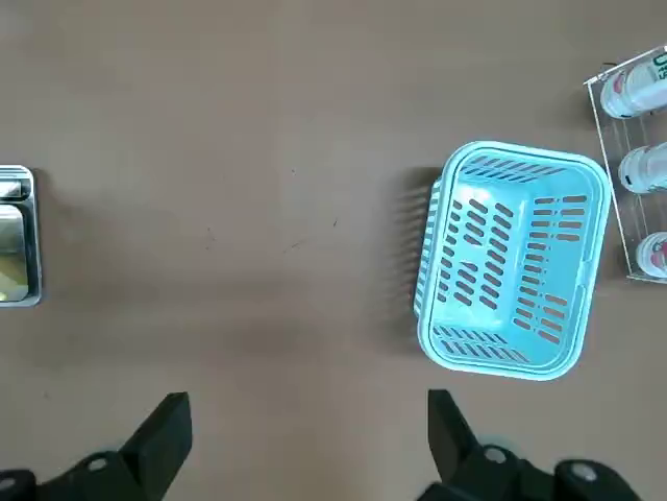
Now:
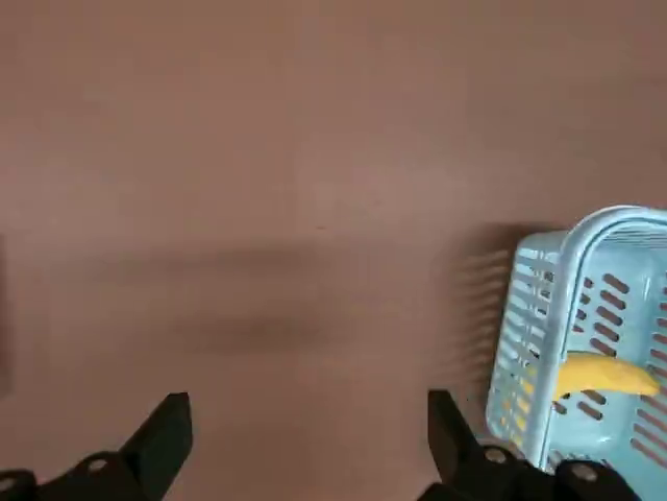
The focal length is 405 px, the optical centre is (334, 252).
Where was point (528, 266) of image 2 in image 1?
[436, 191]
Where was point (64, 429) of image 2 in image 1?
[101, 325]
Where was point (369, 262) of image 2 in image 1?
[329, 196]
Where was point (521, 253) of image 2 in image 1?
[434, 186]
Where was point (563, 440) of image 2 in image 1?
[467, 323]
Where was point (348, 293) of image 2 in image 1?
[314, 219]
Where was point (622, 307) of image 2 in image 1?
[509, 227]
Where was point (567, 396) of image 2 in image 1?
[472, 292]
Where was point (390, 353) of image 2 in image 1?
[345, 263]
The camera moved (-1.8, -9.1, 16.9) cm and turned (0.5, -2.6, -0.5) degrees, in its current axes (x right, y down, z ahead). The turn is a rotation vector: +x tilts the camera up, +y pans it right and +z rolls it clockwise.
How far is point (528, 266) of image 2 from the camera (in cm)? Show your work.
Match in image 1: (436, 191)
Lens distortion: small
Corrected for the turn = (436, 191) rotated by (-0.5, 2.6, 0.5) degrees = (456, 195)
Shift in x = 456 − 528 = -72 px
Pixels from centre = 456 − 334 = 122 px
Depth = (focal length × move right − pixels from centre × move ahead) / shift = (405 × (-1.8) − 122 × 16.9) / (-72) = (-729 − 2061.8) / (-72) = -2790.8 / (-72) = 38.8 cm
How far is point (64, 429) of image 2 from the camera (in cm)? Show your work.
Match in image 1: (101, 325)
Lens distortion: small
Corrected for the turn = (101, 325) rotated by (-0.5, 2.6, 0.5) degrees = (124, 325)
Shift in y = 325 − 429 = -104 px
Pixels from centre = 325 − 252 = 73 px
Depth = (focal length × move down − pixels from centre × move ahead) / shift = (405 × (-9.1) − 73 × 16.9) / (-104) = (-3685.5 − 1233.7) / (-104) = -4919.2 / (-104) = 47.3 cm
